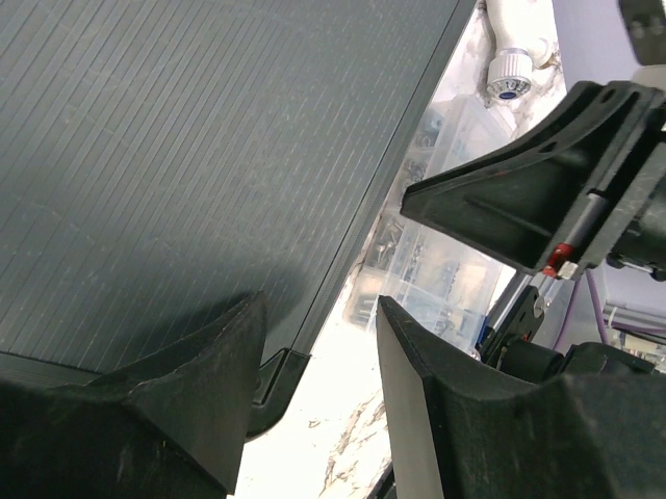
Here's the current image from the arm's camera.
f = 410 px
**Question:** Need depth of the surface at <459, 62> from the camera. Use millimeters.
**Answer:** Around 365mm.

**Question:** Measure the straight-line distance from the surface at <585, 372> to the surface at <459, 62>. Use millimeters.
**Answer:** Around 325mm.

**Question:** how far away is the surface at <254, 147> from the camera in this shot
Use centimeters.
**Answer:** Around 13.4cm.

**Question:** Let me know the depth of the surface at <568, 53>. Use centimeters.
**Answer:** Around 46.8cm.

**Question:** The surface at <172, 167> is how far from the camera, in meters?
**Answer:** Around 0.119m.

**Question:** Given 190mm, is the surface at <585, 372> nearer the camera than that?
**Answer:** No.

